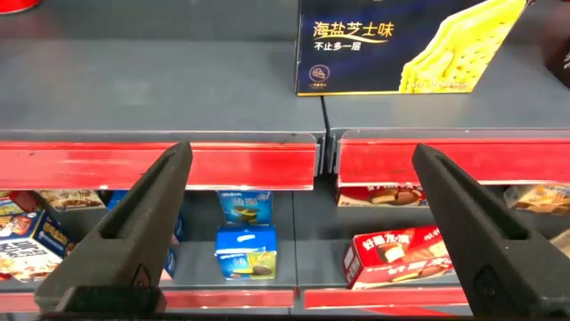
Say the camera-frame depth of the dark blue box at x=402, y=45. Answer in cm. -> 22.2cm.
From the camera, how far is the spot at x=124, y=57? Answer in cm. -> 28.9cm.
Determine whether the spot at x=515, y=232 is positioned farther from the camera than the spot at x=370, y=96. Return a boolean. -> False
